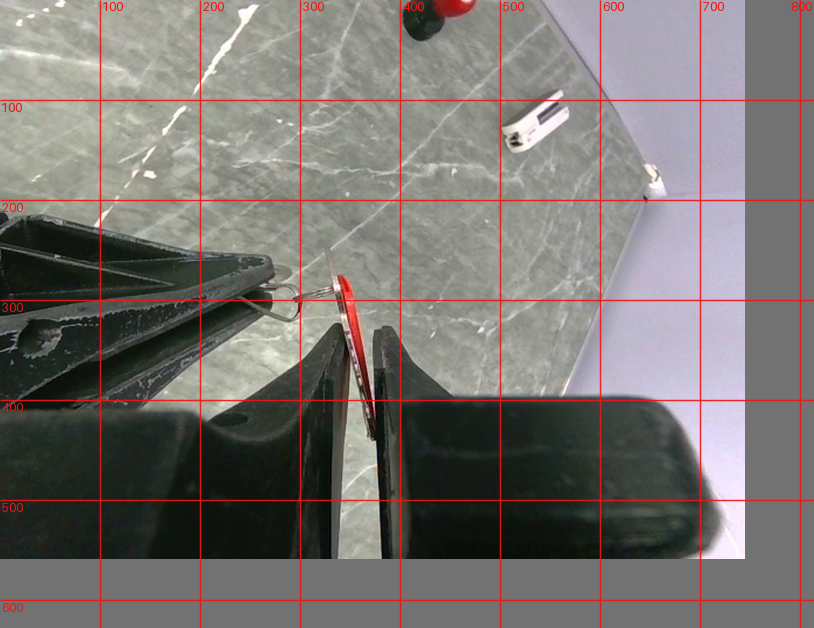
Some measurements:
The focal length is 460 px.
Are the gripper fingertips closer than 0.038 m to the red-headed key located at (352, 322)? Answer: Yes.
